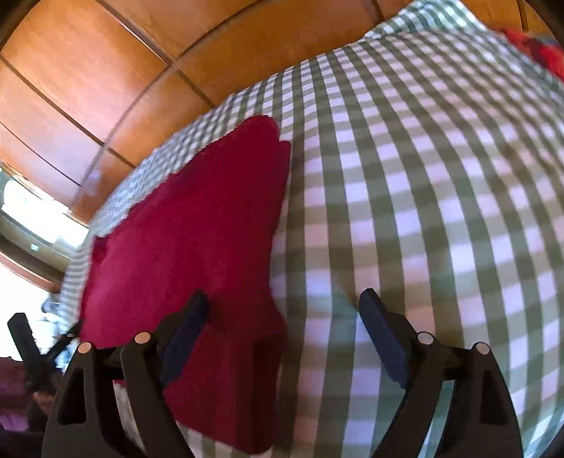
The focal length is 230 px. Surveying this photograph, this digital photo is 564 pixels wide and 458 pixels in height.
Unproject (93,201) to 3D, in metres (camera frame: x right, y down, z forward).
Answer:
(-0.922, -0.143, 0.814)

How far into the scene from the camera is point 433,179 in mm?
124

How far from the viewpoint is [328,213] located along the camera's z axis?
0.158 meters

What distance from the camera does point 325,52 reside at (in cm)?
33.2

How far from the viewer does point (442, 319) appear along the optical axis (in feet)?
0.288

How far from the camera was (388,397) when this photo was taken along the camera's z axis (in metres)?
0.082

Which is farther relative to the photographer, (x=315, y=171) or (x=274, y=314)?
(x=315, y=171)

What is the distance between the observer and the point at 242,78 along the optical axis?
398mm

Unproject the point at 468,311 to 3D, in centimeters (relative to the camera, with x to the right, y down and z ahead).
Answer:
(9.7, 4.2, 8.1)

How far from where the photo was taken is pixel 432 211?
0.117m

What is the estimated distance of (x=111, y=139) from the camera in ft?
1.714

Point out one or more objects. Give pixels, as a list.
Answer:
- cloth (195, 224)
- bright window (30, 217)

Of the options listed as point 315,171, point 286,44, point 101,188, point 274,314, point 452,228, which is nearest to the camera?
point 452,228

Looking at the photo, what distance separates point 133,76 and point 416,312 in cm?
65.2

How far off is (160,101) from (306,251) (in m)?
0.546

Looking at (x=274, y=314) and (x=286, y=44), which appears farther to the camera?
(x=286, y=44)

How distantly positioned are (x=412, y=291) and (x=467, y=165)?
0.097 metres

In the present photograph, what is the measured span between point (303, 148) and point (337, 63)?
0.191 m
